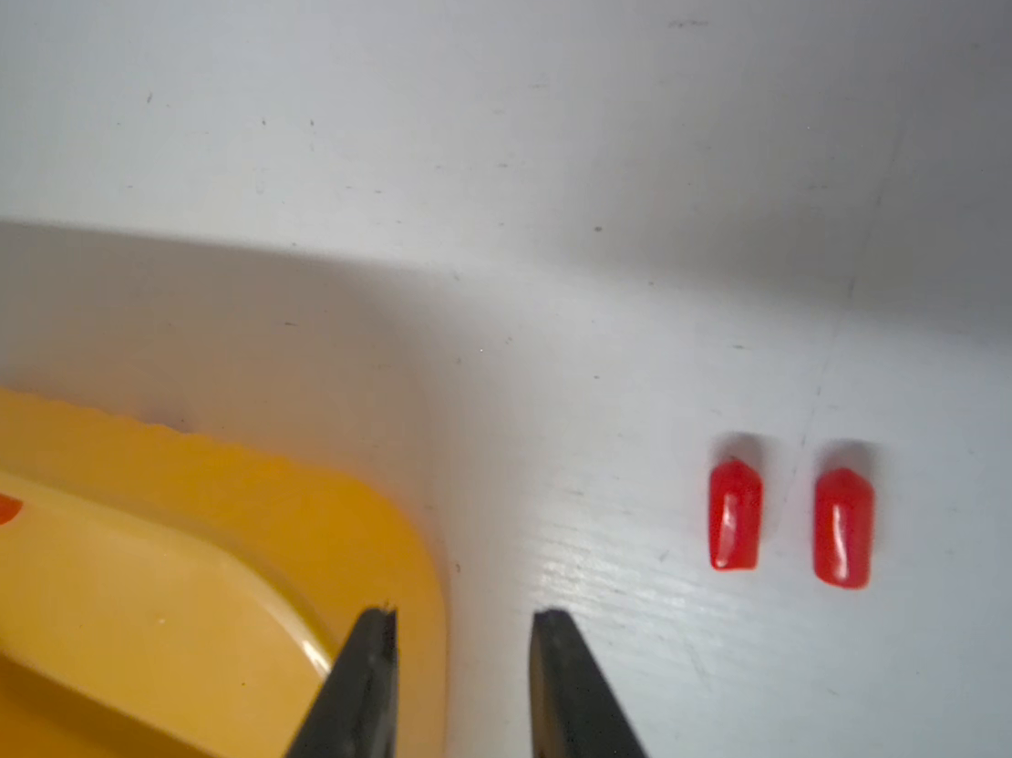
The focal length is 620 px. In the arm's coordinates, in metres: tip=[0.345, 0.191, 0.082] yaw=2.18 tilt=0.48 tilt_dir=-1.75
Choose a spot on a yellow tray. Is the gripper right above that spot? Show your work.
Yellow tray: at (47, 599)
Where the gripper would land: (548, 460)
Error right in the picture ≈ -0.196 m
Error up in the picture ≈ -0.082 m
Picture right, in the arm's axes = (cos(yaw), sin(yaw)) = (cos(2.18), sin(2.18)) = (-0.572, 0.820)
Picture up, in the arm's axes = (-sin(yaw), cos(yaw)) = (-0.820, -0.572)
Move = error right × picture right + error up × picture up = -0.196 × (-0.572, 0.820) + (-0.082) × (-0.820, -0.572) = (0.179, -0.114) m
Goal = tip + move = (0.345, 0.191) + (0.179, -0.114) = (0.524, 0.077) m
Distance to move = √(0.179² + (-0.114)²) = 0.212 m
Lined up (within 0.02 m)? 0.212 ≥ 0.02, so no
